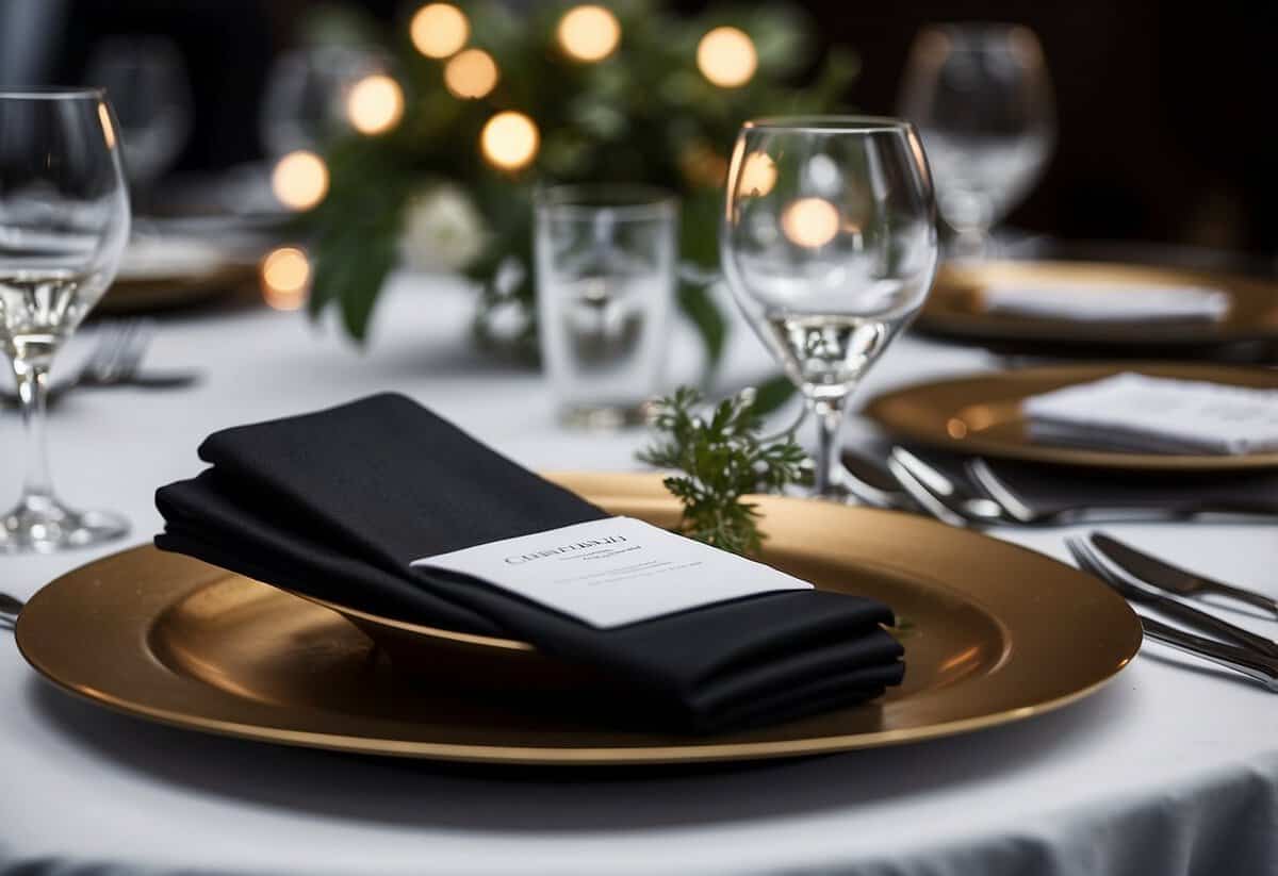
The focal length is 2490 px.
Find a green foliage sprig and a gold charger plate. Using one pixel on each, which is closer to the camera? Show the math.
Green foliage sprig: at (722, 466), depth ~ 84.2 cm
Gold charger plate: at (370, 705), depth ~ 71.4 cm
Comparison: 71.4 < 84.2
Closer to the camera: gold charger plate
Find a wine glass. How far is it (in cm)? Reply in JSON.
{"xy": [826, 250], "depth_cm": 93.8}
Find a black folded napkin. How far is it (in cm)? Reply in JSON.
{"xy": [473, 497], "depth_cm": 79.4}
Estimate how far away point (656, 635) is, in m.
0.682
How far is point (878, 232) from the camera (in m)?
0.912
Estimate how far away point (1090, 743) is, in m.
0.714
